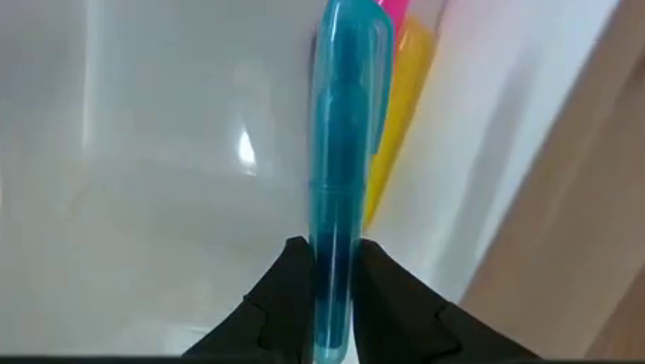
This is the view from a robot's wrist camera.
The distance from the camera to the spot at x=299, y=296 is 7.6 centimetres.
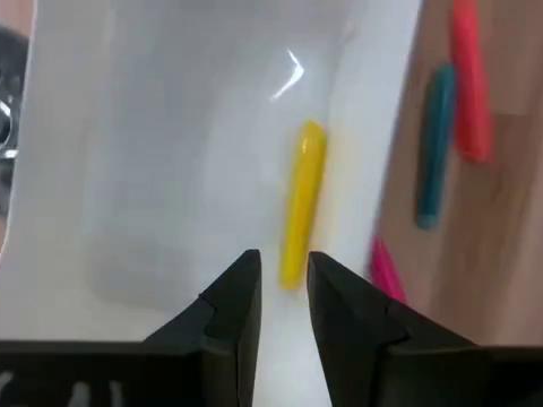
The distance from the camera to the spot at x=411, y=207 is 20.4 centimetres.
